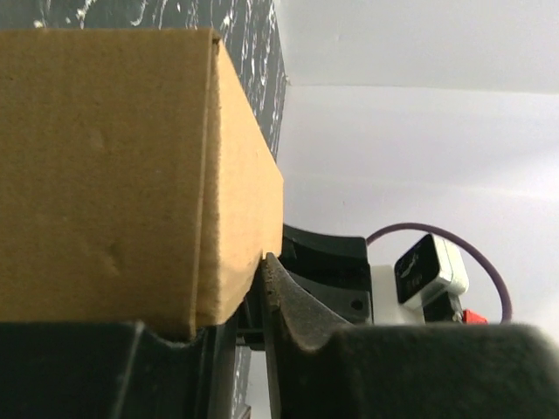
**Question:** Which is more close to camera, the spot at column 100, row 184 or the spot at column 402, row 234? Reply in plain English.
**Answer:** Should be the spot at column 100, row 184.

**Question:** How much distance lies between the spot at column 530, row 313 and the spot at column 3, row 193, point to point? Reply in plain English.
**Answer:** Best guess: 35.2 inches.

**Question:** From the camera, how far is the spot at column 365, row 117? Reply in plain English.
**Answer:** About 35.1 inches from the camera.

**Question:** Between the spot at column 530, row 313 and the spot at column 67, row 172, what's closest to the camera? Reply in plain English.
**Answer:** the spot at column 67, row 172

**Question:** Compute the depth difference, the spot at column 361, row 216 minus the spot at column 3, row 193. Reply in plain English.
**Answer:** The spot at column 361, row 216 is 30.0 inches farther back.

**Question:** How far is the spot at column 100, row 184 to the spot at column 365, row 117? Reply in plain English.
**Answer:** Around 34.5 inches, point to point.

